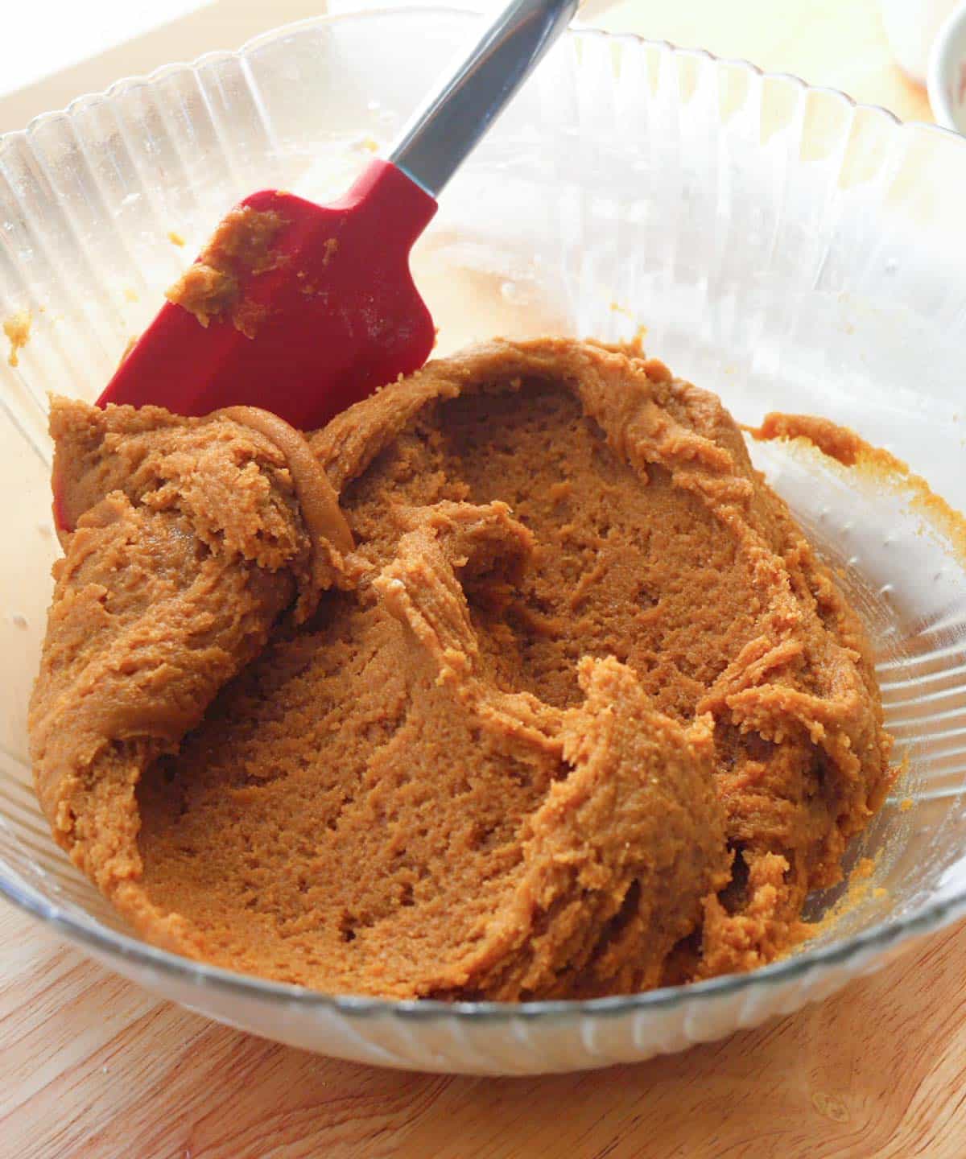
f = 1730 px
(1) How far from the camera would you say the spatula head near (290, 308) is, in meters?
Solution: From the lens, the spatula head near (290, 308) is about 0.382 m away.
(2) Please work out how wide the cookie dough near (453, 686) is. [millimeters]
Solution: The breadth of the cookie dough near (453, 686) is about 165 mm.
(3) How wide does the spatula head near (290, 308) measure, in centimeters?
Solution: The spatula head near (290, 308) has a width of 5.0 cm.
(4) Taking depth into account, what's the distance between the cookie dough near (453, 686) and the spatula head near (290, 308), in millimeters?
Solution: The distance of the cookie dough near (453, 686) from the spatula head near (290, 308) is about 103 mm.
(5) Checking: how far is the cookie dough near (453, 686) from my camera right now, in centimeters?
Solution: The cookie dough near (453, 686) appears at a camera distance of 33.0 cm.
